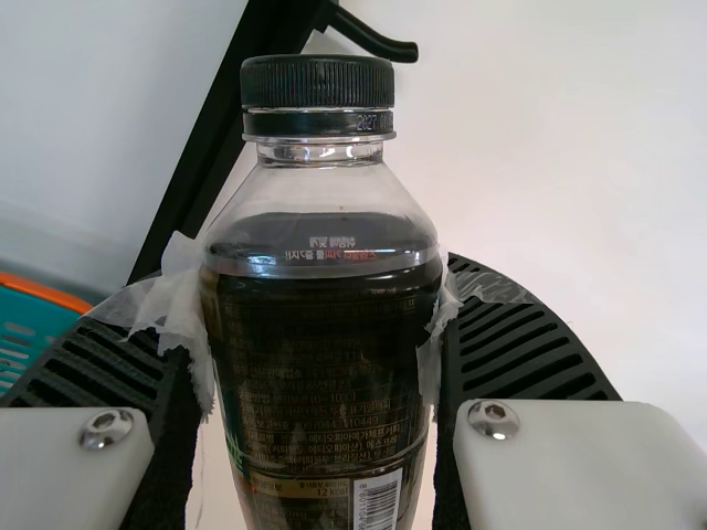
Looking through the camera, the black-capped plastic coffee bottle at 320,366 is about 3.6 inches away.
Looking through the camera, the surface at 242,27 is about 11.5 inches away.
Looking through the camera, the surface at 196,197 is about 15.0 inches away.
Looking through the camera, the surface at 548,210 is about 19.1 inches away.
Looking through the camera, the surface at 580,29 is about 14.1 inches away.
